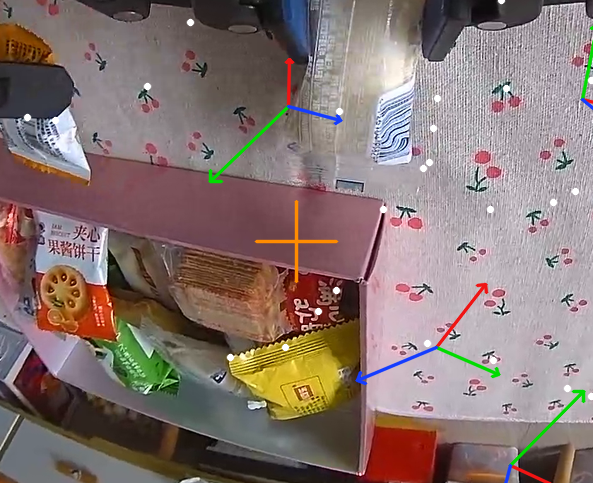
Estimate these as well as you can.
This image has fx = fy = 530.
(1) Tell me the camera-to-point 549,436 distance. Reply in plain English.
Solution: I'd estimate 94.7 centimetres.
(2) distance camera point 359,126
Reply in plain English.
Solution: Point 359,126 sits about 15.4 centimetres away.
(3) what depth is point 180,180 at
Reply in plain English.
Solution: Looks like 24.0 centimetres.
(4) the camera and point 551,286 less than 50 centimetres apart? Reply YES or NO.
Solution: YES
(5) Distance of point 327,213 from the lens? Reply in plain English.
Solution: Around 21.6 centimetres.
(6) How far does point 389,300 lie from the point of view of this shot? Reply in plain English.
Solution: It's about 26.4 centimetres away.
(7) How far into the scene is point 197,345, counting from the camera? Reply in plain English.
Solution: Close to 28.1 centimetres.
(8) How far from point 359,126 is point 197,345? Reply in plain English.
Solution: Roughly 17.3 centimetres in a straight line.
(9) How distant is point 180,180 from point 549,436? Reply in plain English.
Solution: Somewhere around 100.4 centimetres.
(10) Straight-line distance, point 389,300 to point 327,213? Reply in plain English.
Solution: That's roughly 7.2 centimetres.
